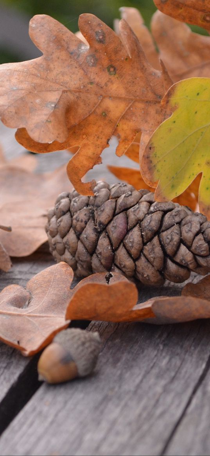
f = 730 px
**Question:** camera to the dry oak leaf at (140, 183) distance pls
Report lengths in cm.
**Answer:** approximately 30.7cm

